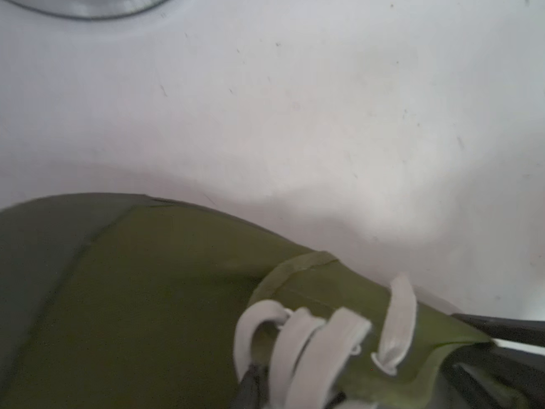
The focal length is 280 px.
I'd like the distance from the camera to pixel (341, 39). 19.5 cm
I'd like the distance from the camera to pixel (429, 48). 21.5 cm
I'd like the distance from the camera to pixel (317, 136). 18.3 cm
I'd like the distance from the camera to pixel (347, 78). 19.3 cm
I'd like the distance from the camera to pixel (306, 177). 17.7 cm
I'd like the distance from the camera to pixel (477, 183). 21.3 cm
